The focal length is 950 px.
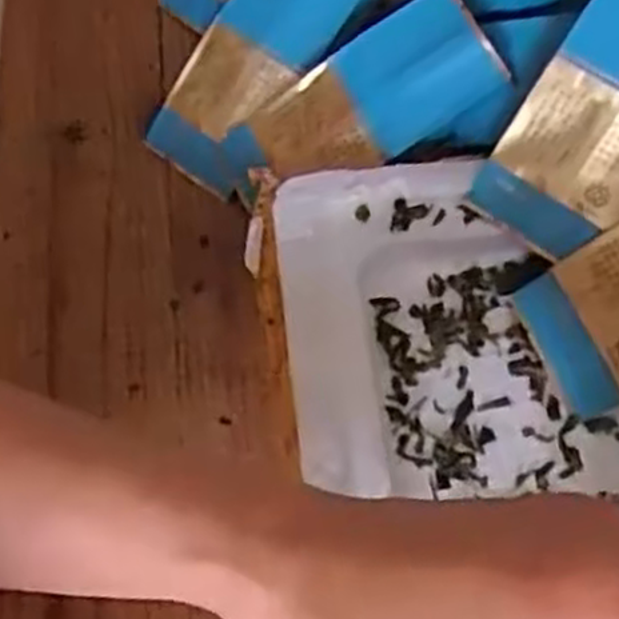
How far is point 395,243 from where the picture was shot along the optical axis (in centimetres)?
38.0

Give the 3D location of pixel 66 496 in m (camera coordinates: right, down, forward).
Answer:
(-0.069, 0.052, 0.278)

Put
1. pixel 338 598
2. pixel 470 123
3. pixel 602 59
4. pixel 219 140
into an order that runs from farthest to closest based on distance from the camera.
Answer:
pixel 219 140, pixel 470 123, pixel 602 59, pixel 338 598

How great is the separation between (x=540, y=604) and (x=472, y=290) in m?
0.180

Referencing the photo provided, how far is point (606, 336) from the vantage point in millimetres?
359

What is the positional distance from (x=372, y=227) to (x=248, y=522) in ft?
0.498

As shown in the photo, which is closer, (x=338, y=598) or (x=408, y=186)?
(x=338, y=598)

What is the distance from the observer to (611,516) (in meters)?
0.245

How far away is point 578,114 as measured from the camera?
1.167 ft

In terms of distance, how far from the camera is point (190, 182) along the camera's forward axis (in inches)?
17.13

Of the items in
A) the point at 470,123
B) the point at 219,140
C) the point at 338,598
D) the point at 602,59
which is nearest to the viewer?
the point at 338,598

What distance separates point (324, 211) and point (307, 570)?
0.161 metres

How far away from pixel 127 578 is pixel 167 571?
24 millimetres

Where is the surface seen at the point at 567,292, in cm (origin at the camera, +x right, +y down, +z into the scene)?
(9.8, -0.7, 36.7)

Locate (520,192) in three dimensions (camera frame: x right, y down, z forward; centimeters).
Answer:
(8.2, -4.6, 36.8)

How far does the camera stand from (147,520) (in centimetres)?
26.4

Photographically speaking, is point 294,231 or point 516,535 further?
point 294,231

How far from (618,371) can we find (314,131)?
154mm

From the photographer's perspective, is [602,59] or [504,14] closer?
[602,59]

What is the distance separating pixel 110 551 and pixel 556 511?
0.121m

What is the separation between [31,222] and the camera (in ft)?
1.399

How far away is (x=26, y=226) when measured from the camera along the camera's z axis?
0.424m

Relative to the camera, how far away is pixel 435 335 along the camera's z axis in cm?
37.7
